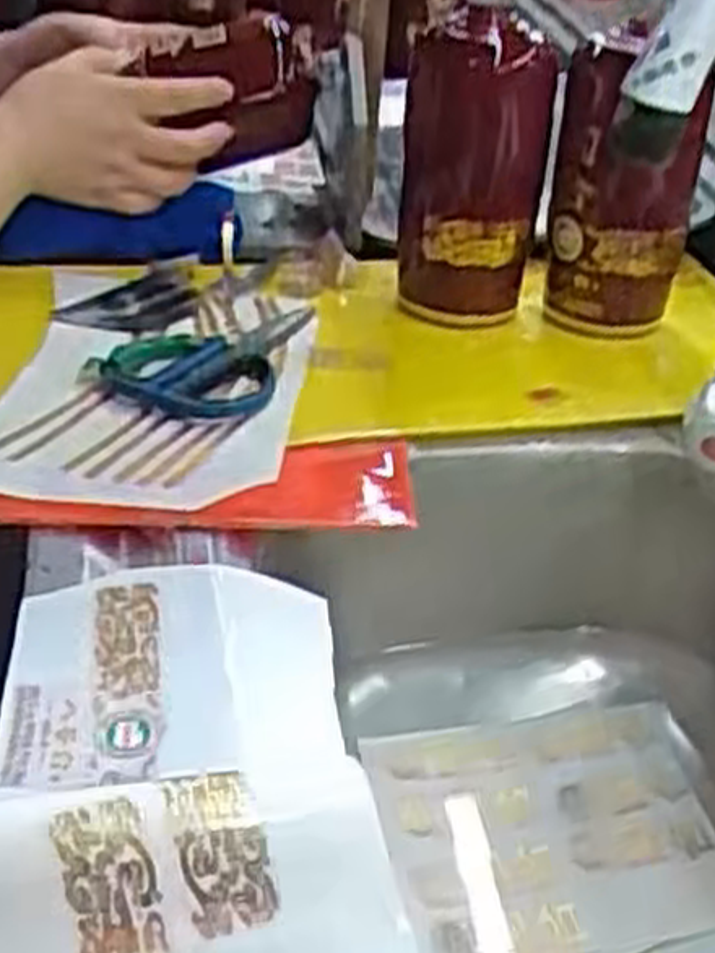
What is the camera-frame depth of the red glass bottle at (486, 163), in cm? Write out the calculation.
Edge pixels: (492, 4), (451, 324)
Real size parallel to the image plane ≈ 19.9 cm
Size in pixels = √((492 − 451)² + (324 − 4)²) = 323 px
Focal length ≈ 1280 px
Distance = focal length × real size / size in pixels = 1280 × 19.9 / 323 = 78.9 cm
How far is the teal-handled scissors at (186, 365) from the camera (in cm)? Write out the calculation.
Edge pixels: (87, 365), (307, 325)
Real size parallel to the image plane ≈ 12.6 cm
Size in pixels = √((307 − 87)² + (365 − 325)²) = 224 px
Distance = focal length × real size / size in pixels = 1280 × 12.6 / 224 = 72.0 cm
